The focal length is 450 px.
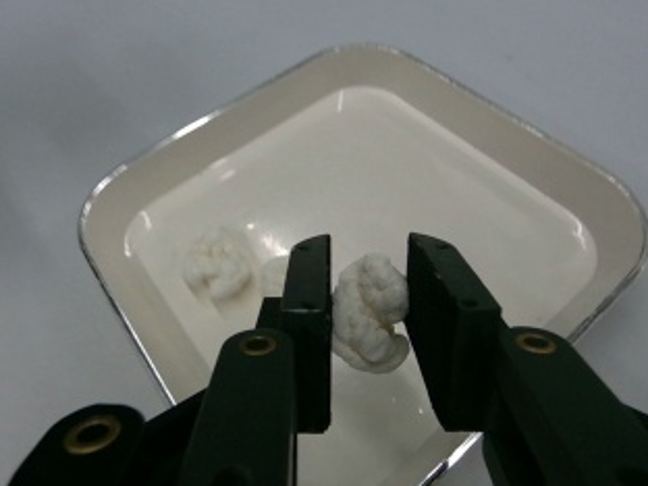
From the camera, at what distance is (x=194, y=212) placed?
7.06 inches

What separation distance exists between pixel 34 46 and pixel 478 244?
27.6cm

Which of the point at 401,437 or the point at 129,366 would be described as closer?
the point at 401,437

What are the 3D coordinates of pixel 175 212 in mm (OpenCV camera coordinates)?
(-59, -12, 180)

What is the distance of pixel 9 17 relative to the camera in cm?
28.8

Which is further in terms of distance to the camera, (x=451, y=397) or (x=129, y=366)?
(x=129, y=366)

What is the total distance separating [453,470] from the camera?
12.0 cm

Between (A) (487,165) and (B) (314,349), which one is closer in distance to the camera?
(B) (314,349)

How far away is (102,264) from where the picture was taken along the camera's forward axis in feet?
0.506

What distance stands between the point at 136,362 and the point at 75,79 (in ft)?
0.570

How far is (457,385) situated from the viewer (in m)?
0.073

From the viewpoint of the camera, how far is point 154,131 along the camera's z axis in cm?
21.2

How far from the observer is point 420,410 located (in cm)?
12.7

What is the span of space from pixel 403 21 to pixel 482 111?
99 millimetres

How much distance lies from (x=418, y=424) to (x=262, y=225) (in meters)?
0.089

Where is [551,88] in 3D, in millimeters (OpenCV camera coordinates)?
(102, -69, 199)

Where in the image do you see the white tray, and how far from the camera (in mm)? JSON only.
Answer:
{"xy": [609, 202], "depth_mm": 144}

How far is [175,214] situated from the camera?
0.590 feet
